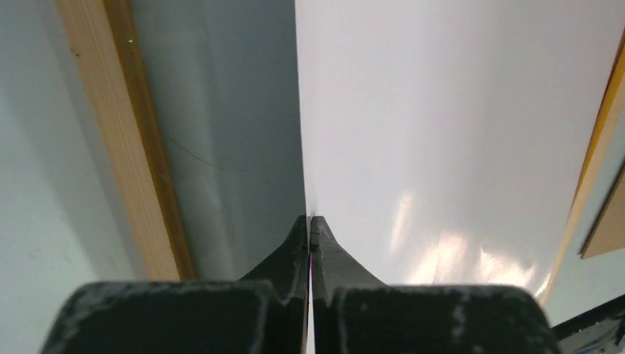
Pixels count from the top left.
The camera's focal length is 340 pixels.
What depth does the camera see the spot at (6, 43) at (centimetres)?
It's roughly 13.1 centimetres from the lens.
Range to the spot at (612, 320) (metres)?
It's about 0.478 metres away.
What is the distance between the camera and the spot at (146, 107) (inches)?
The camera is 6.0 inches from the spot at (146, 107).
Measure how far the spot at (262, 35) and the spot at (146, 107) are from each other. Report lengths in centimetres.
I get 6.3 centimetres.
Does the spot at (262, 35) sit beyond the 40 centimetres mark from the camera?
No
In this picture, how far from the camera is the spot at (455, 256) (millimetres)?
The depth is 278 millimetres.
